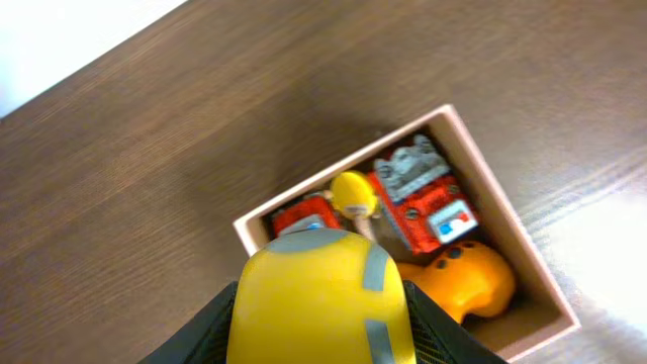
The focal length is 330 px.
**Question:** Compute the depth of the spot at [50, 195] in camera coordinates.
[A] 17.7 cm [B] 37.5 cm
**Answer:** [B] 37.5 cm

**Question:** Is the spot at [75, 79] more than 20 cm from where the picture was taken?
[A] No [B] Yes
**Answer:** [B] Yes

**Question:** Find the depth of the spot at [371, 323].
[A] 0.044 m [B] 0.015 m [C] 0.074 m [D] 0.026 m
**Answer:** [C] 0.074 m

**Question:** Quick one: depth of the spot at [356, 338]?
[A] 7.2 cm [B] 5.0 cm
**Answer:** [A] 7.2 cm

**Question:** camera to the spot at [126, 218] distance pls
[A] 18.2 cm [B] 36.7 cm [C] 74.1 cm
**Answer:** [B] 36.7 cm

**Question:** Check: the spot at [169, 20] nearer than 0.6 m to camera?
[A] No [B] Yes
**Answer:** [B] Yes

